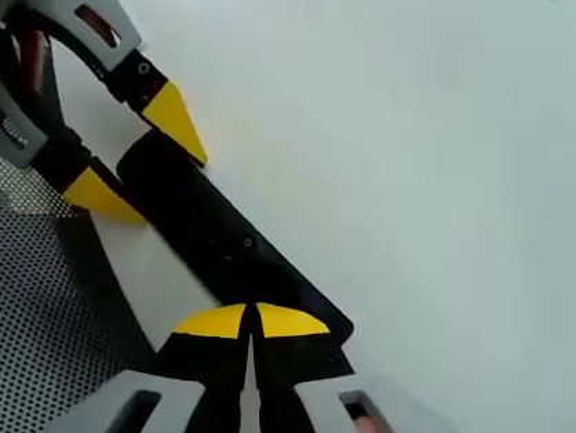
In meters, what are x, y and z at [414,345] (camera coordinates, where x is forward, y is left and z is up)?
(0.146, -0.074, -0.077)

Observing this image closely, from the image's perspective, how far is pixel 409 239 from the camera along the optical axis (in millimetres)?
155

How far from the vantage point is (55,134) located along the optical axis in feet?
0.324

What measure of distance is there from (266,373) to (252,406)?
93 mm

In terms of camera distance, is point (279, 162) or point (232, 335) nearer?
point (232, 335)

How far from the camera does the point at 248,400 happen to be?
0.459 ft

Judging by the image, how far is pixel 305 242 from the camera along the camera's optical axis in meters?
0.156

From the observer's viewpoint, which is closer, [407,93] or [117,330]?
[117,330]

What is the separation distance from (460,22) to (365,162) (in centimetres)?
17.4

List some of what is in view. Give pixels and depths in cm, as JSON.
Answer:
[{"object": "remote", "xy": [212, 229], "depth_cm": 14.8}, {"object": "wide tabletop", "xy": [405, 64], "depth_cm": 17.2}]

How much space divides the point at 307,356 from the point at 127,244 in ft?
0.420

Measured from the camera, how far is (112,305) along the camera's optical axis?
5.85 inches

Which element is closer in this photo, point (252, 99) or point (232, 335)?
point (232, 335)

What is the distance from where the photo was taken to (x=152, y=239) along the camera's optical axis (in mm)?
155

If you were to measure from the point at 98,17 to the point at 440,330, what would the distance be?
0.240m

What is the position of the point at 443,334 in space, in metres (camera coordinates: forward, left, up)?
(0.146, -0.094, -0.073)

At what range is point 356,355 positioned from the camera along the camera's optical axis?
0.146 meters

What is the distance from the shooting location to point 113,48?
0.308ft
